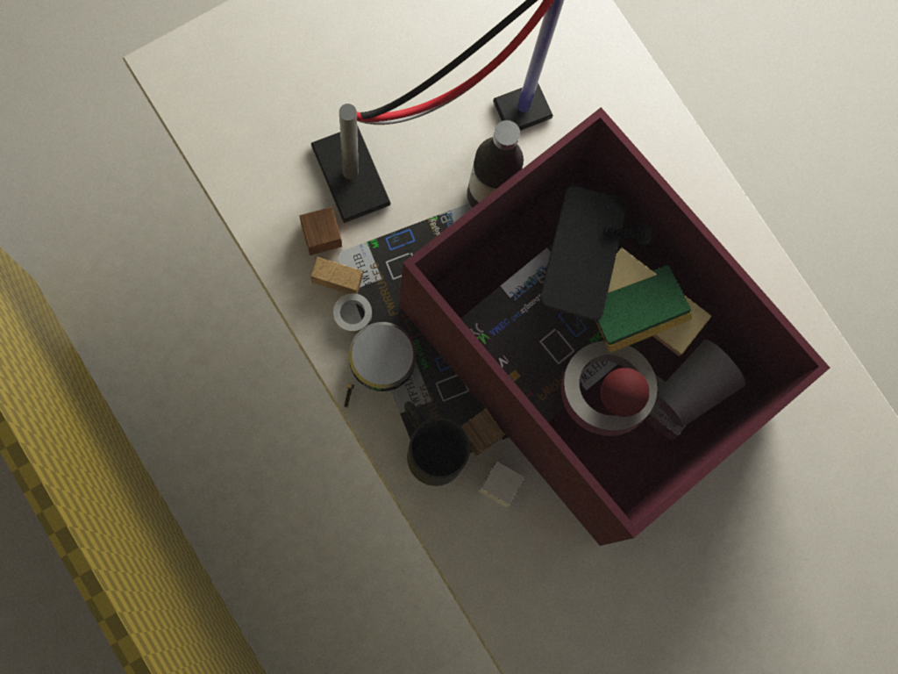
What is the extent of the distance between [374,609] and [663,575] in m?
0.728

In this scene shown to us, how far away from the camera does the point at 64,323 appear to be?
2295 mm

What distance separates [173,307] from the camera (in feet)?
7.586

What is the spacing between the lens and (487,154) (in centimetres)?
155.9

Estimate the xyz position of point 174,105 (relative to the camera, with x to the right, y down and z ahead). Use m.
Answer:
(-0.364, -0.306, 1.727)

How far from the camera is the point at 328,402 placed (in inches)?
90.36

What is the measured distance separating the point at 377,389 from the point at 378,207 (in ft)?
0.792

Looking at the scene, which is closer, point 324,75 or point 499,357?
point 499,357

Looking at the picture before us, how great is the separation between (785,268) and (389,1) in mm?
643

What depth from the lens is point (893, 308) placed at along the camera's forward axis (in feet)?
7.842

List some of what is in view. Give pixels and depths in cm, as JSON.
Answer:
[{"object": "block", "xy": [502, 483], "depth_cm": 161.3}]

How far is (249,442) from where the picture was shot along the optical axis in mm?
2273

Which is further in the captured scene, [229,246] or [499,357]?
[229,246]

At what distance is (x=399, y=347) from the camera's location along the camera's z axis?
1.644 m

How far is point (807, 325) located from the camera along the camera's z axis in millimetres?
1718

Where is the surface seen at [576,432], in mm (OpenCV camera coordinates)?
(163, 122, 1668)

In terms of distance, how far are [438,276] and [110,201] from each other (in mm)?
921

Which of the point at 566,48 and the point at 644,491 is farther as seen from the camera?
the point at 566,48
